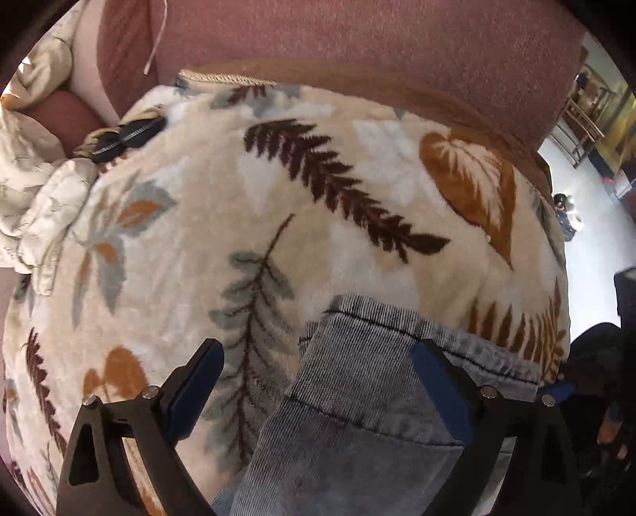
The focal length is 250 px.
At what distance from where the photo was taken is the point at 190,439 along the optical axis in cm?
12.1

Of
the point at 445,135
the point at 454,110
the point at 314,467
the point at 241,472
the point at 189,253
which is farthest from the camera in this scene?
the point at 454,110

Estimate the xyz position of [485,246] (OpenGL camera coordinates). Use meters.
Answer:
(0.127, 0.020, -0.150)

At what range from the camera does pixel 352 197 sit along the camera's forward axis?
18.3 centimetres

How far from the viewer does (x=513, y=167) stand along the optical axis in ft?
0.543

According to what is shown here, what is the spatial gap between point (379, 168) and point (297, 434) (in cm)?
20.4

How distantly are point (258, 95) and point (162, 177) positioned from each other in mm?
143

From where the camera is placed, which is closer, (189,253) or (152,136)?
(189,253)

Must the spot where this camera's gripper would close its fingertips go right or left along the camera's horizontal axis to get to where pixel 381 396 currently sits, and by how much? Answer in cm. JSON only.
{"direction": "right", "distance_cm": 3.1}

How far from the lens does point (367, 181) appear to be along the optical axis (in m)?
0.190

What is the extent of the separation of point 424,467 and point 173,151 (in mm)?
332

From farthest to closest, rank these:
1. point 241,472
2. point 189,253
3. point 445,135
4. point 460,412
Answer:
point 445,135
point 189,253
point 241,472
point 460,412

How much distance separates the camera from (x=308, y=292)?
159mm

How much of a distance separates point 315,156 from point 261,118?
0.253 ft

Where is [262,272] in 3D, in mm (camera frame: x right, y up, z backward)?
(-37, 0, -164)

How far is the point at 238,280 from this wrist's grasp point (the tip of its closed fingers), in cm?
6.9

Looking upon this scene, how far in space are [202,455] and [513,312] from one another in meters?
0.245

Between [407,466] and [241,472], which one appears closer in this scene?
[407,466]

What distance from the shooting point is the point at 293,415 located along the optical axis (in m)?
0.099

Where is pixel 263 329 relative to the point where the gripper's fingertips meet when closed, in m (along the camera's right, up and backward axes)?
(-0.034, -0.001, -0.020)

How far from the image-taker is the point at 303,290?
15.9 centimetres

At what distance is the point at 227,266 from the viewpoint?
165 mm

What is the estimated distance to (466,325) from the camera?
14.1cm

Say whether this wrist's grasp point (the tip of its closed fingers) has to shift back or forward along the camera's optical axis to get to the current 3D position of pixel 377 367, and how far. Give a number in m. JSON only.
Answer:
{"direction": "back", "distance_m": 0.023}

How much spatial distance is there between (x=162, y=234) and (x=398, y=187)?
7.98 inches

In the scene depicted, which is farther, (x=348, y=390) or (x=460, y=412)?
(x=348, y=390)

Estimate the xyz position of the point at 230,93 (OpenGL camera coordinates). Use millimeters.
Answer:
(-107, 224, -227)
